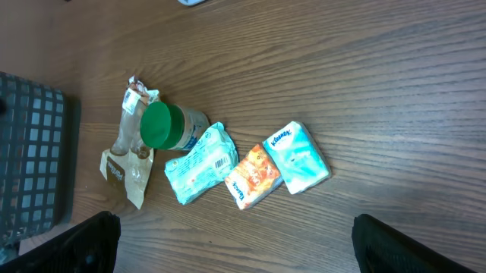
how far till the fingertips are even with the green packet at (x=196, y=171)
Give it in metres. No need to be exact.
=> ~0.24 m
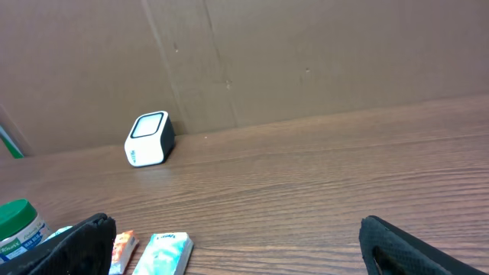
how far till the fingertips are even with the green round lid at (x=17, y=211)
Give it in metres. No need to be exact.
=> ~0.17 m
